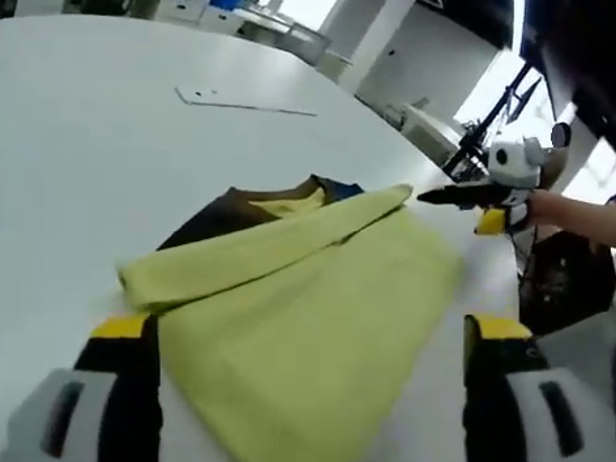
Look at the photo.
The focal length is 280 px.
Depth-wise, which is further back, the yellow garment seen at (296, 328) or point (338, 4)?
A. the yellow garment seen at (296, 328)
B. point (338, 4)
B
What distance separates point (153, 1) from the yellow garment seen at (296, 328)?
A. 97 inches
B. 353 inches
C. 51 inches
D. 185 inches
A
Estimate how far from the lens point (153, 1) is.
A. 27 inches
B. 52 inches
B
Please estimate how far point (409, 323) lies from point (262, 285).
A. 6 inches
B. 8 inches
A
